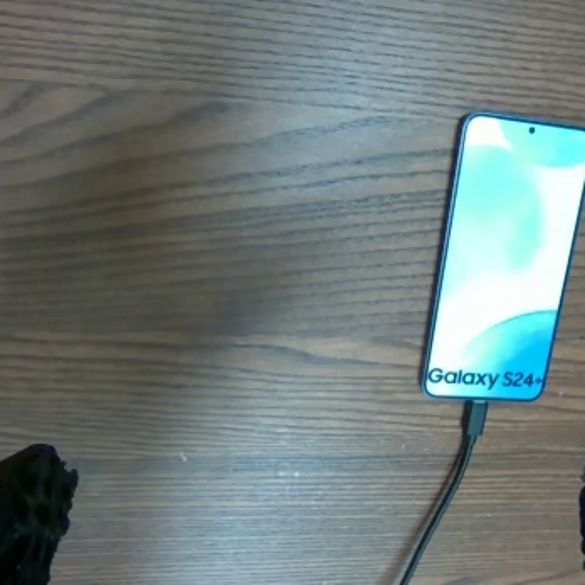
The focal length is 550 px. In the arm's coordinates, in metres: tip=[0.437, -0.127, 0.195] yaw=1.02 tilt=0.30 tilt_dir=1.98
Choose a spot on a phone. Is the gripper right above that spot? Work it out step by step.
Phone: pixel (516, 204)
Where the gripper would land: (264, 269)
Error right in the picture ≈ 0.135 m
Error up in the picture ≈ 0.034 m
Picture right, in the arm's axes = (cos(yaw), sin(yaw)) = (cos(1.02), sin(1.02)) = (0.523, 0.852)
Picture up, in the arm's axes = (-sin(yaw), cos(yaw)) = (-0.852, 0.523)
Move = error right × picture right + error up × picture up = 0.135 × (0.523, 0.852) + 0.034 × (-0.852, 0.523) = (0.042, 0.133) m
New position = tip + move = (0.437, -0.127) + (0.042, 0.133) = (0.479, 0.006) m
Distance to move = √(0.042² + 0.133²) = 0.139 m
Lined up (within 0.02 m)? 0.139 ≥ 0.02, so no
